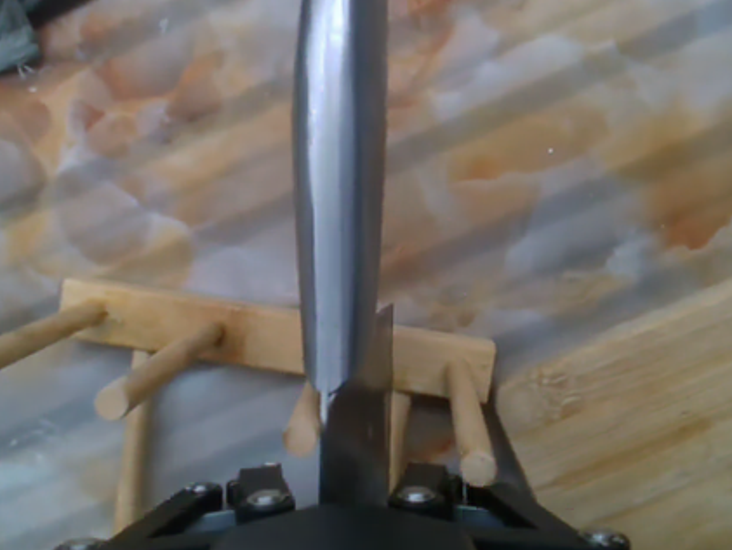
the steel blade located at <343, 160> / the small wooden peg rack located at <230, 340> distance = 159 mm
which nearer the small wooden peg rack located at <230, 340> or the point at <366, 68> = the point at <366, 68>
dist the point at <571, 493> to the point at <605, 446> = 21 mm
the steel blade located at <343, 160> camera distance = 138 mm
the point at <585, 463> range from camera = 278 mm
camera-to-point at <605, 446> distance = 277 mm
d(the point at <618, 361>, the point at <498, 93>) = 103 mm
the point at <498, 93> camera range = 281 mm
